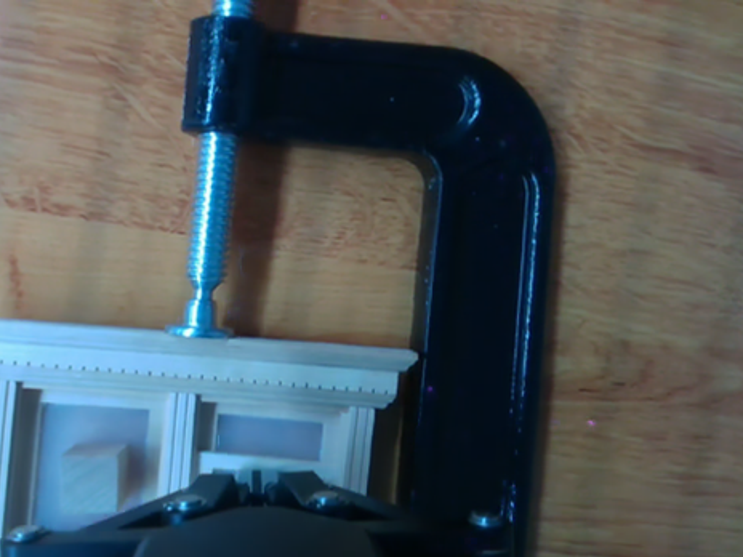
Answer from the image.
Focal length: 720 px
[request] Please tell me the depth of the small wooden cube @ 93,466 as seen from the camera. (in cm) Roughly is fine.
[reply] 25
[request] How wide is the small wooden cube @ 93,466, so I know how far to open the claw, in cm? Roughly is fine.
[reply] 2
